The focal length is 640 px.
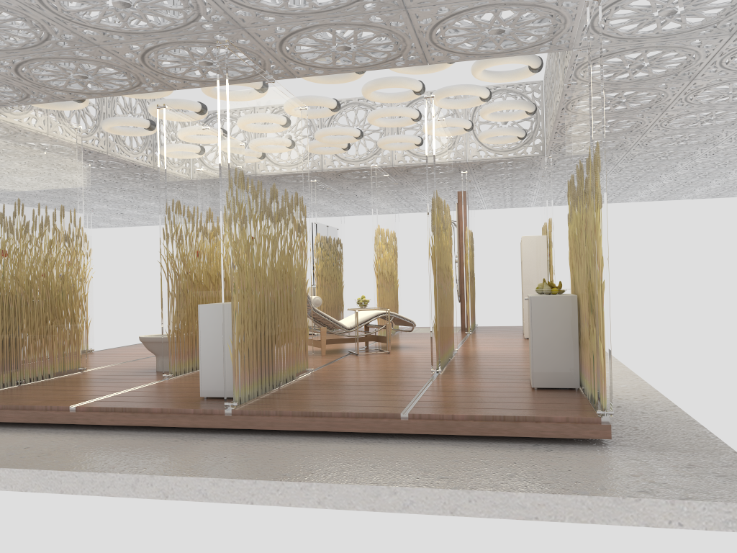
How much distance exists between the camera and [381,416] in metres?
4.23

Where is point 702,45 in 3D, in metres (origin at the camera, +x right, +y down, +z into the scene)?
(2.82, -1.95, 5.39)

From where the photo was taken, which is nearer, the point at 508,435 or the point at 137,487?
the point at 137,487

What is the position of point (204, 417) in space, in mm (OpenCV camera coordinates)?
(-1143, 982, 4455)

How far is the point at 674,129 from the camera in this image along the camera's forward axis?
27.7 ft

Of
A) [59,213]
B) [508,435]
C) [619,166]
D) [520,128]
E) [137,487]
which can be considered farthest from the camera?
[619,166]

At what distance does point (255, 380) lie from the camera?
191 inches

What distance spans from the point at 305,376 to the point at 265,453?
206 cm

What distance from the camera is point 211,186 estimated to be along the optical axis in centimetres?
696

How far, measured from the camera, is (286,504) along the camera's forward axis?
11.0 ft

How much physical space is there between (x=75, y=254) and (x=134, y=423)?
9.15 ft

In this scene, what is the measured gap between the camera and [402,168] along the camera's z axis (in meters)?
11.0

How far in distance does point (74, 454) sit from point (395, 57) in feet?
12.9

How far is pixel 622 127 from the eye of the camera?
8306 millimetres

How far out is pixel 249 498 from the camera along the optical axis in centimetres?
339

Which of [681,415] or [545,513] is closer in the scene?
[545,513]

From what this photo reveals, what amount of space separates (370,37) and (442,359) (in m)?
2.94

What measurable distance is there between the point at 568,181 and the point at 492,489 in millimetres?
3242

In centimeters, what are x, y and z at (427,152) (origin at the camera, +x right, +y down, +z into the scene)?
(55, -116, 594)

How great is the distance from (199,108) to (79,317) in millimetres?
2863

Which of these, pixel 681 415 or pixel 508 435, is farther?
pixel 681 415

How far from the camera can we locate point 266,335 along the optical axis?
508 cm

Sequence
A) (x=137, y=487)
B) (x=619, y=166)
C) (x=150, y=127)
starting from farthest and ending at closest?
(x=619, y=166)
(x=150, y=127)
(x=137, y=487)
